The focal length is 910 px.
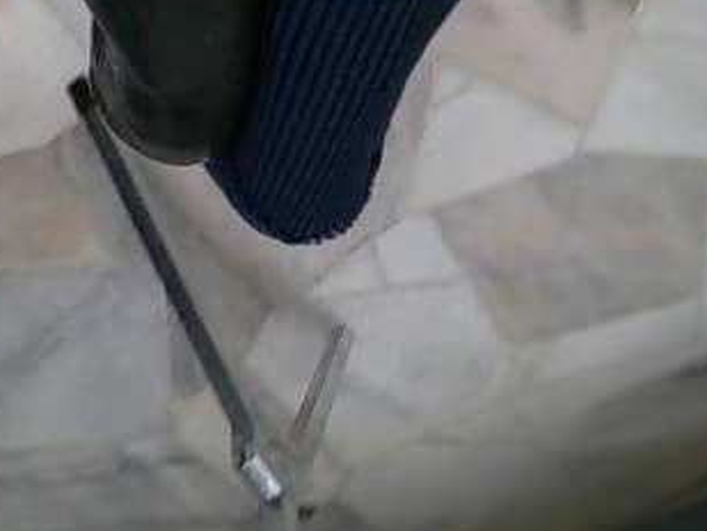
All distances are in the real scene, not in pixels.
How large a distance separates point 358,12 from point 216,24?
1.1cm

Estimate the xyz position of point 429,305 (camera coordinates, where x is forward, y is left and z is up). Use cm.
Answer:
(106.3, -8.2, -4.2)

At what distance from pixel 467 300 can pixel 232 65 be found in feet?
3.314

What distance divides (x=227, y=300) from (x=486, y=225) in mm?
287

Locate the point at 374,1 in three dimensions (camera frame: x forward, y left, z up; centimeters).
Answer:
(6.3, -0.1, 1.8)

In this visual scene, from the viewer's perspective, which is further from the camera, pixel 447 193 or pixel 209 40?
pixel 447 193

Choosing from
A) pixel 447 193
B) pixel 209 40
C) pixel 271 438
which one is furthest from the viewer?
pixel 447 193

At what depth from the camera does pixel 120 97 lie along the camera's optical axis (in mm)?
80

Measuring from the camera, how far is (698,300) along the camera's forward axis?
1.155m

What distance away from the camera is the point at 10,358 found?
0.985m

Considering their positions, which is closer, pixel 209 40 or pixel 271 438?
pixel 209 40

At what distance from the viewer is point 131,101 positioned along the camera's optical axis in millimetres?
80

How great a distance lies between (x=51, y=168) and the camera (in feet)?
2.783

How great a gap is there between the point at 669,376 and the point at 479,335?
0.942ft

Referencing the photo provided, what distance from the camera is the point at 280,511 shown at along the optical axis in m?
0.640

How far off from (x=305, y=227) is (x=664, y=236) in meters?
1.038

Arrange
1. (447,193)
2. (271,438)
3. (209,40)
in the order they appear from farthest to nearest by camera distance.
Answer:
(447,193) → (271,438) → (209,40)

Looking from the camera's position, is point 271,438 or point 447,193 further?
point 447,193

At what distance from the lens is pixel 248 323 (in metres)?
1.023

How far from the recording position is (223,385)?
68.7cm

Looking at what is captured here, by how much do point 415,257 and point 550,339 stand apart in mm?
234

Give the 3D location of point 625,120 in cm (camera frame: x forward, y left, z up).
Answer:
(95.1, -26.8, 14.8)

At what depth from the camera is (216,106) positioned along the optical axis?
77 mm
